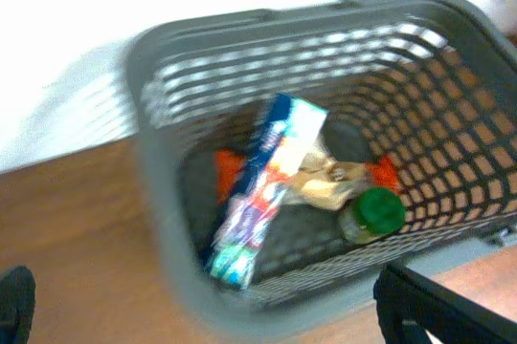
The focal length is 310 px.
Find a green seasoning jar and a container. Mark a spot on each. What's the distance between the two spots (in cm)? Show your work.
Green seasoning jar: pixel (372, 218), depth ~ 43.3 cm
Container: pixel (406, 65), depth ~ 44.4 cm
Offset in the image plane ~ 22.6 cm
Depth offset = 44.4 - 43.3 = 1.1 cm
Straight-line distance = sqrt(offset in the image plane**2 + depth offset**2) = sqrt(22.6**2 + 1.1**2) = 22.6 cm
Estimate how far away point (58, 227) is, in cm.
49.8
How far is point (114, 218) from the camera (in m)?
0.512
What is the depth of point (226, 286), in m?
0.414
